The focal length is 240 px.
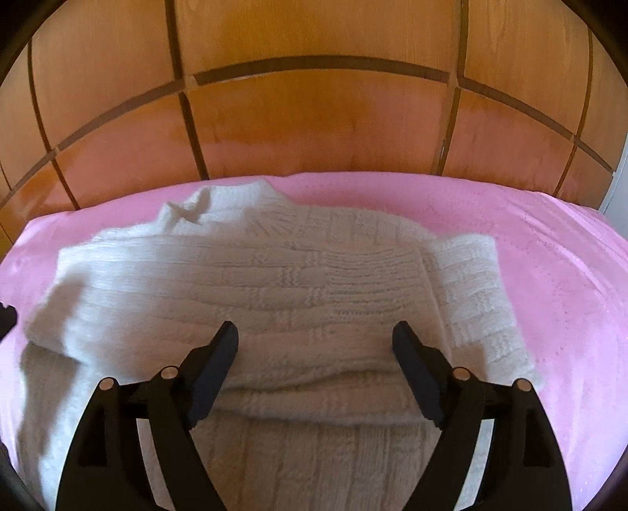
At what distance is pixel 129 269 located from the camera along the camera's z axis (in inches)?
6.38

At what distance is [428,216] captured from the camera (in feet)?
0.855

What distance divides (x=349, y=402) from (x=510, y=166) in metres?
0.510

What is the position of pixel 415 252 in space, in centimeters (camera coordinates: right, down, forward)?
(7.5, -0.8, 16.5)

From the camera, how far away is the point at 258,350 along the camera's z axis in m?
0.121

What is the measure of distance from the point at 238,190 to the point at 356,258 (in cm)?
15.3

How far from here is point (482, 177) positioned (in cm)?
36.0

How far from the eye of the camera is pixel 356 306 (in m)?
0.140

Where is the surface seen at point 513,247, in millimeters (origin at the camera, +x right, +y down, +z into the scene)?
(248, -20, 225)

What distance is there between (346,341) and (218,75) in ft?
1.161

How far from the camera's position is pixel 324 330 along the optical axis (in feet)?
0.423

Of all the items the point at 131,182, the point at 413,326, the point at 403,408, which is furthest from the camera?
the point at 131,182

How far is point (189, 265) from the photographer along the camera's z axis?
0.163 m

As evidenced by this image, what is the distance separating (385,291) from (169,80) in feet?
1.267

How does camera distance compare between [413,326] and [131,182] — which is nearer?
[413,326]

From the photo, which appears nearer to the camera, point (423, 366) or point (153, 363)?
point (423, 366)

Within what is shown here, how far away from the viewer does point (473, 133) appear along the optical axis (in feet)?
0.983

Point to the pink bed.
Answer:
(550, 275)

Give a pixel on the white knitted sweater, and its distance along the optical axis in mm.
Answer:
(274, 283), 154 mm
